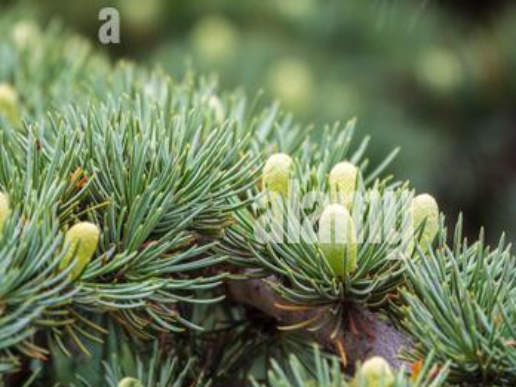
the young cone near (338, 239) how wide Around 0.5 inches across.
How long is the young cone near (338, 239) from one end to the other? My estimate is 1.0 inches.
